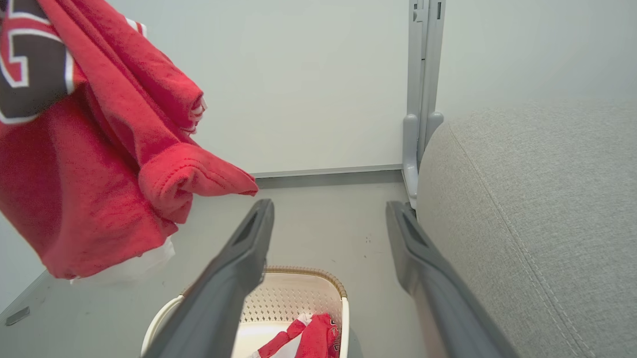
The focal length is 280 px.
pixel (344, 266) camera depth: 26.8 inches
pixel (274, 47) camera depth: 29.2 inches
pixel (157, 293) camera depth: 27.5 inches
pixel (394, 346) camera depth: 20.1 inches
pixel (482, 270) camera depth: 11.5 inches
